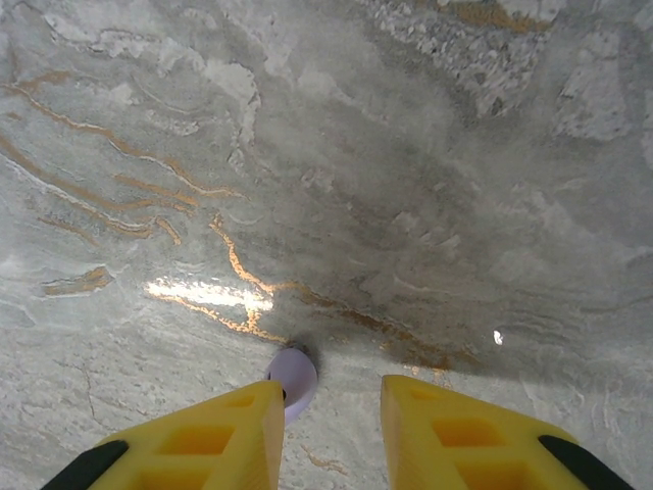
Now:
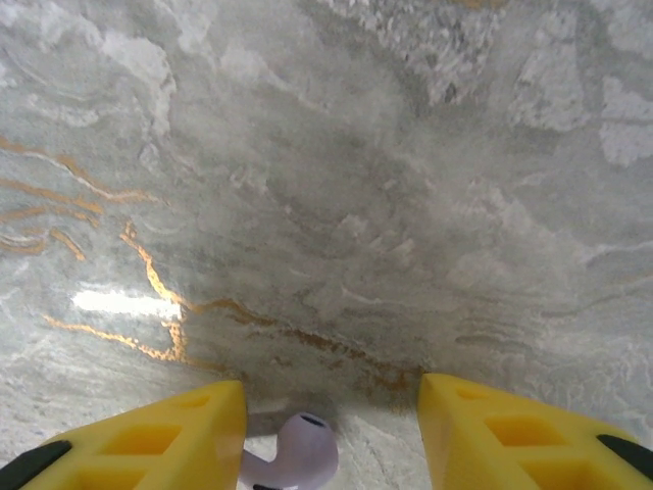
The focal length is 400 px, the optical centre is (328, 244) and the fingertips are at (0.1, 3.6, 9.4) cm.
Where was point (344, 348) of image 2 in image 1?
[393, 330]
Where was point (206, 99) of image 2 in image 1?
[285, 112]
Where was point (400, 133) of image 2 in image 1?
[450, 141]
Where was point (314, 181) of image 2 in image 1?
[373, 182]
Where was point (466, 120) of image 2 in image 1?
[511, 131]
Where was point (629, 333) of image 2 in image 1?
out of view
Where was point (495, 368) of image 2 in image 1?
[534, 357]
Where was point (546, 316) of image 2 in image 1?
[585, 312]
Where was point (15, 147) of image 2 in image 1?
[134, 151]
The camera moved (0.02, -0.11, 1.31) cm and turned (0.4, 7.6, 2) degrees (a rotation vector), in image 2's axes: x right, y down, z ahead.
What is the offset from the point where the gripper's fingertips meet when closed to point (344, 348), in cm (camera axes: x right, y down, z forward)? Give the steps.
Same point in image 1: (393, 330)
Lens distortion: small
Without the rotation = (393, 330) rotated by (-0.4, -7.6, -2) degrees = (342, 330)
Shift in y = 330 - 348 = -18 px
Pixels from centre = 330 - 244 = 86 px
Depth = (focal length * move down - pixels from centre * move ahead) / shift = (400 * (-0.11) - 86 * 1.31) / (-18) = (-44 - 112.66) / (-18) = -156.66 / (-18) = 8.7 cm
Right of the camera = (x - centre x) * depth / focal length = (344 - 328) * 8.7 / 400 = 0.3 cm
Down from the camera = (y - centre y) * depth / focal length = (348 - 244) * 8.7 / 400 = 2.3 cm
From the fingertips = (right, down, depth) - fingertips = (0.3, 2.3, 8.7) - (0.1, 3.6, 9.4) = (0.2, -1.3, -0.7) cm
Would the fingertips close on that exact spot? maybe
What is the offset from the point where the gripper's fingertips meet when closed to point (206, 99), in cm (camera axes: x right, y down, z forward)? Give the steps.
Same point in image 1: (285, 112)
Lens distortion: small
Without the rotation = (285, 112) rotated by (-0.4, -7.6, -2) degrees = (226, 114)
Shift in x = 226 - 206 = 20 px
Pixels from centre = 226 - 328 = -102 px
Depth = (focal length * move right - pixels from centre * move ahead) / shift = (400 * 0.02 - (-102) * 1.31) / 20 = (8 - (-133.62)) / 20 = 141.62 / 20 = 7.1 cm
Right of the camera = (x - centre x) * depth / focal length = (206 - 328) * 7.1 / 400 = -2.2 cm
Down from the camera = (y - centre y) * depth / focal length = (99 - 244) * 7.1 / 400 = -2.6 cm
From the fingertips = (right, down, depth) - fingertips = (-2.2, -2.6, 7.1) - (0.1, 3.6, 9.4) = (-2.3, -6.2, -2.3) cm
Would the fingertips close on that exact spot? no
